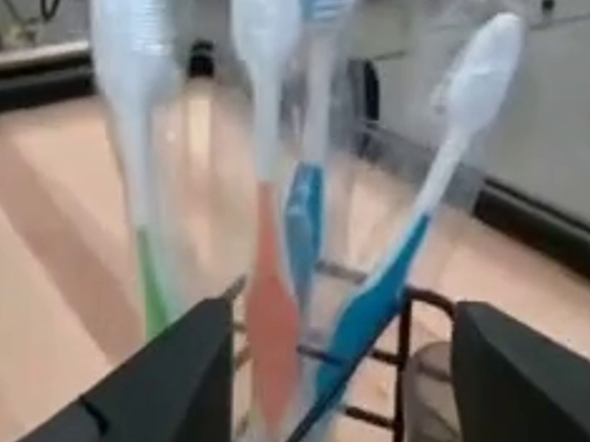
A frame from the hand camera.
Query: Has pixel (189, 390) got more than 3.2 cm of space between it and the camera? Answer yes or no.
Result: yes
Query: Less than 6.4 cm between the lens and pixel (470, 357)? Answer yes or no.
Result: no
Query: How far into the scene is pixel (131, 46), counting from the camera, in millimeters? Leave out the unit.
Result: 146
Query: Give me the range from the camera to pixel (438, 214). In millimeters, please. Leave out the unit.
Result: 197
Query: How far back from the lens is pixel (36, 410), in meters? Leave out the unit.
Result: 0.319
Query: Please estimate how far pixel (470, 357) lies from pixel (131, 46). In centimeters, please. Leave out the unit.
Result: 8.5
